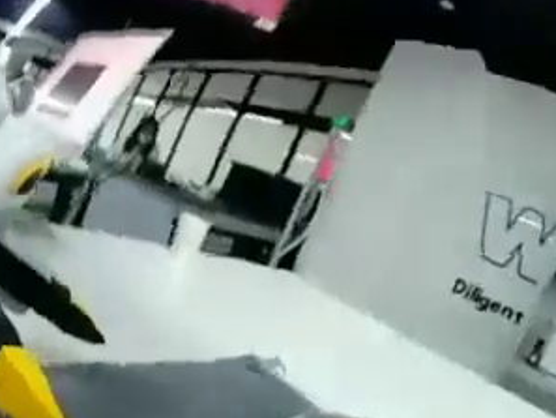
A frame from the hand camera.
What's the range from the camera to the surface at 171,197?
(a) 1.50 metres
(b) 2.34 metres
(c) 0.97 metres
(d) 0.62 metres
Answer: (b) 2.34 metres
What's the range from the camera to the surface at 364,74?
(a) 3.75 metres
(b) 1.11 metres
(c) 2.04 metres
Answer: (a) 3.75 metres
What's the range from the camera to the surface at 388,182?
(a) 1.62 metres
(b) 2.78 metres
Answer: (b) 2.78 metres
